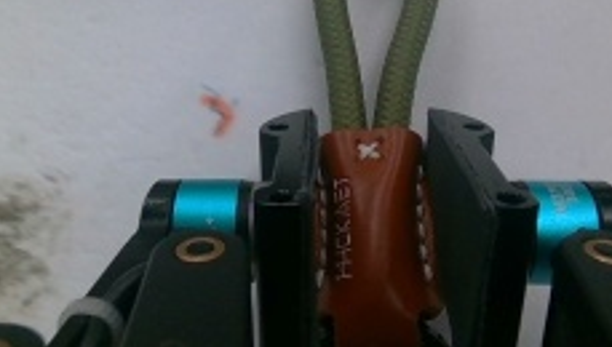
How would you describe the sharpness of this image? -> The image is rather soft and low in resolution, with little fine detail.
Find the distance between the key fob located at <370, 236> and the camera. Answer in a sentence. -> The camera is separated from the key fob located at <370, 236> by 9.0 cm.
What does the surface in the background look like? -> A plain, pale whitish surface
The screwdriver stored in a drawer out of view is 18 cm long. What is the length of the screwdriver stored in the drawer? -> 18 cm
Determine the distance from the key fob located at <370, 236> to the point at <273, 313>. Answer in a sentence. -> The point at <273, 313> lies at a distance from the key fob located at <370, 236> of about 2.0 cm.
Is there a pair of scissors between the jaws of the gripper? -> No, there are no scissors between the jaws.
